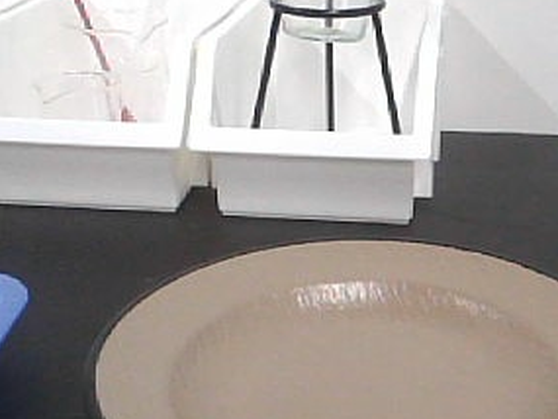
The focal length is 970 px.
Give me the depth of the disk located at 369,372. 42.1 centimeters.
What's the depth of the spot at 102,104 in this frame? That's 77.0 centimeters.
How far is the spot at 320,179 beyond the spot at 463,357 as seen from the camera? By about 20.1 centimeters.
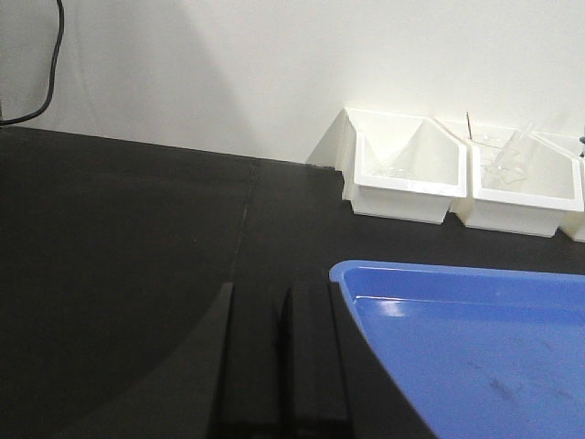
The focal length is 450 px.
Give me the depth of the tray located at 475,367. 37.8 centimeters.
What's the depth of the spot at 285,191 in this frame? That's 68.7 centimeters.
